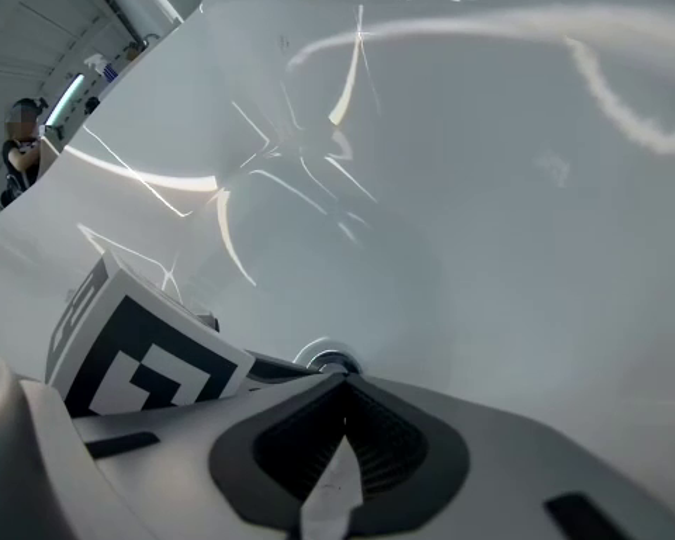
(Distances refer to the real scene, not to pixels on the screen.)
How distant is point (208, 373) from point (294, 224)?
10.94 inches

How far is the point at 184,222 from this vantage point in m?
0.561

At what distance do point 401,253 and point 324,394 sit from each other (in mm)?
152

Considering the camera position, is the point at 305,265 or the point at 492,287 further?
the point at 305,265

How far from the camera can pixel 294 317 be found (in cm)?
26.2

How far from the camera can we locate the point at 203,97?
1.556 ft

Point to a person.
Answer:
[20,141]

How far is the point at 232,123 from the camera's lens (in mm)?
508

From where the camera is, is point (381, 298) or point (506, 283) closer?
point (506, 283)

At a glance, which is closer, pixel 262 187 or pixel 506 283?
pixel 506 283

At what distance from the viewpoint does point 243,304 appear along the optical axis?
319 millimetres

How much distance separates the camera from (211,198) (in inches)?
22.83

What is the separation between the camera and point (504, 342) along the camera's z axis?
131 millimetres

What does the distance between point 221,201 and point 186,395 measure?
23.00 inches

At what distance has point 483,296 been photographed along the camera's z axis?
0.145 meters

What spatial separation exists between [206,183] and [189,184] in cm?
5.8

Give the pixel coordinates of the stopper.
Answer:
(329,362)

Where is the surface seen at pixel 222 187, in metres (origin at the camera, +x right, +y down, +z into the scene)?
(-0.348, -0.250, 0.583)

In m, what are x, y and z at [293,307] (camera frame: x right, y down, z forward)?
(-0.057, 0.048, 0.268)
